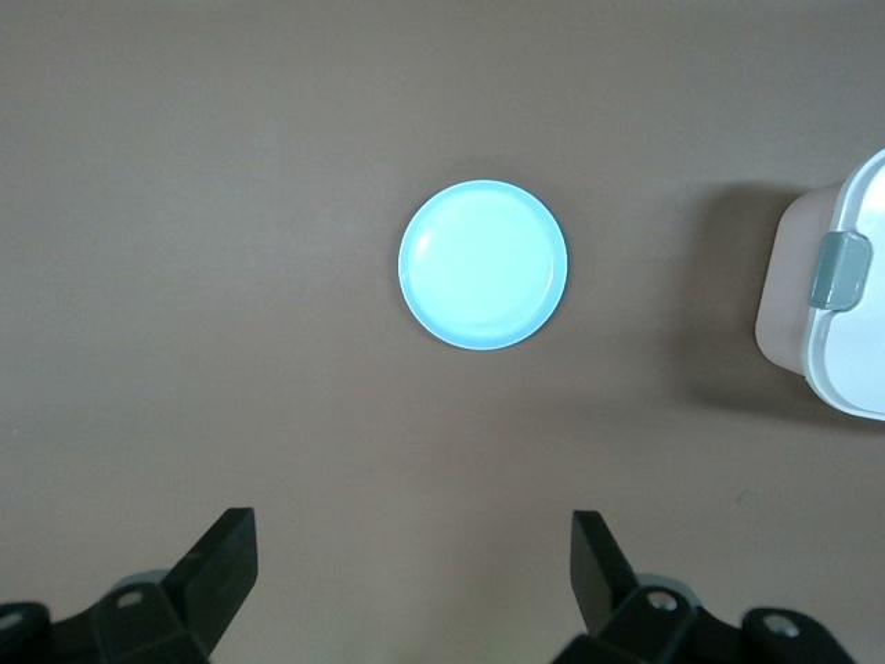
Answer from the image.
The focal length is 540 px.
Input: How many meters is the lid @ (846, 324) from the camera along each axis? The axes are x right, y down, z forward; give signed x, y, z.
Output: (0.340, -0.011, 0.451)
